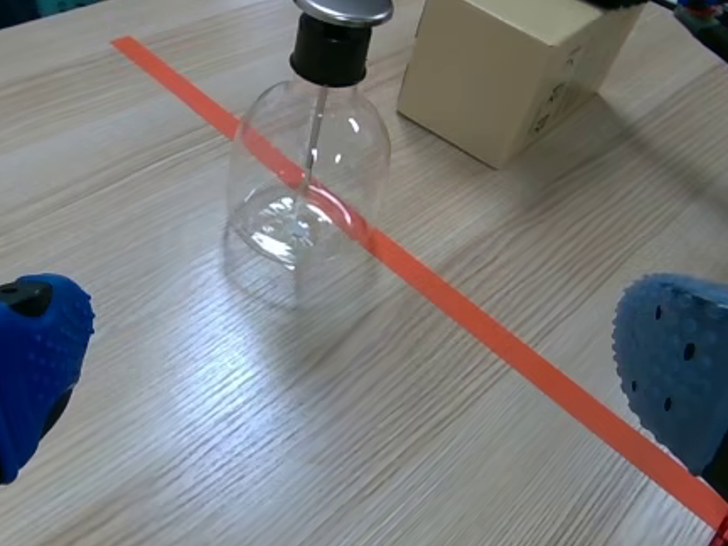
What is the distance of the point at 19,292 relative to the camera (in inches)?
3.54

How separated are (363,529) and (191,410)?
0.330ft

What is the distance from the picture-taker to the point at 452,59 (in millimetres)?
471

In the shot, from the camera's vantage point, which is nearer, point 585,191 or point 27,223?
point 27,223

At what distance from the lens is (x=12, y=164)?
1.346 ft

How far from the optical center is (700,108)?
2.012 feet

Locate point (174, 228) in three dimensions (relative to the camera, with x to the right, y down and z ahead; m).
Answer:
(-0.117, -0.028, 0.401)

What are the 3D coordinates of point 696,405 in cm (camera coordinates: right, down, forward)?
(4.5, 1.8, 9.4)

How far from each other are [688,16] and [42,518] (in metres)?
0.511

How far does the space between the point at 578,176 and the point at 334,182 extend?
0.760 feet

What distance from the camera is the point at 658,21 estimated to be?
721 millimetres

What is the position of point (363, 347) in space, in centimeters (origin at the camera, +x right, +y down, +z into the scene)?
(-0.1, 4.2, 36.9)

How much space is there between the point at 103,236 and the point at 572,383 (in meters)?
0.283

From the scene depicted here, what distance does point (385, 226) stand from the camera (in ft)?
1.436

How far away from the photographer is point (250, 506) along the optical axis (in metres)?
0.297

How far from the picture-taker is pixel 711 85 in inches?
25.42

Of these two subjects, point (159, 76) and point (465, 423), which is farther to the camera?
point (159, 76)

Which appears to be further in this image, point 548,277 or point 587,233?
point 587,233

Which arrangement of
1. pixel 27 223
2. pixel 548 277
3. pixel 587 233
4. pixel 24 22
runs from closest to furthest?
pixel 27 223 → pixel 548 277 → pixel 587 233 → pixel 24 22

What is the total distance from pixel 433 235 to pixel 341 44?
16.1 centimetres

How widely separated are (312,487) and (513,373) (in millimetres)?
134

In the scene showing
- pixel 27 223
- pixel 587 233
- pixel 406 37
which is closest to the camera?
pixel 27 223

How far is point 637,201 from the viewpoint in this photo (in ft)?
1.658
